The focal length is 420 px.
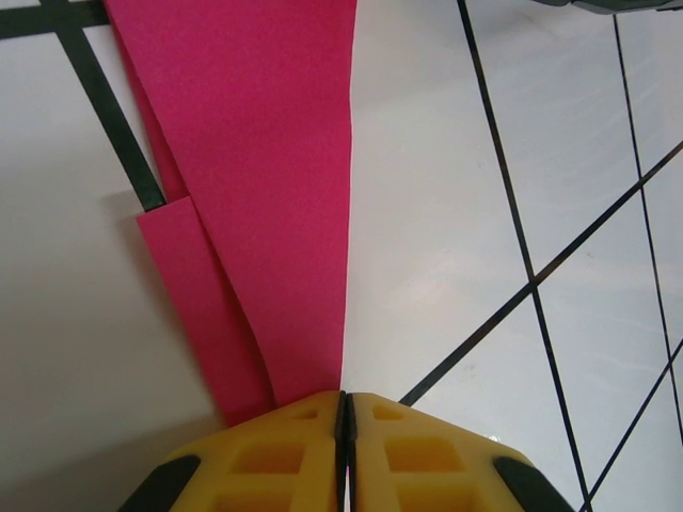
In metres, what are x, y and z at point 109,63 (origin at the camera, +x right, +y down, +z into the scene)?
(-0.038, -0.032, 0.069)

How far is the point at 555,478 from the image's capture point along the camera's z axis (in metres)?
0.15

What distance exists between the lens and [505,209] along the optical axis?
13.2 centimetres

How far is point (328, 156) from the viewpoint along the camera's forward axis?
0.301 feet

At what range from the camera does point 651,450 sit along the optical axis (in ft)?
0.68

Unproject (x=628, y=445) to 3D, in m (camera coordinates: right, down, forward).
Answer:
(0.132, 0.086, 0.191)

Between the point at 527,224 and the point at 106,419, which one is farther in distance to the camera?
the point at 527,224

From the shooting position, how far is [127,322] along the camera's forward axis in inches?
2.80

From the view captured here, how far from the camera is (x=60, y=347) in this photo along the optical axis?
66 mm

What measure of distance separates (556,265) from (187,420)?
0.13 m

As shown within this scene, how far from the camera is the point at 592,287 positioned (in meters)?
0.17

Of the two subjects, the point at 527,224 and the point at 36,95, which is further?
the point at 527,224

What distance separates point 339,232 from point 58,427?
2.43 inches

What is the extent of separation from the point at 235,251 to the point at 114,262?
21 millimetres

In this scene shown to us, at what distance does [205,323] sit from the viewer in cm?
7.8

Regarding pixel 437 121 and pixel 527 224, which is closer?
pixel 437 121

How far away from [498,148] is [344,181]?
0.204 ft

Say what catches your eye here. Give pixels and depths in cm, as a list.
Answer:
- paper [266,161]: 8.3 cm
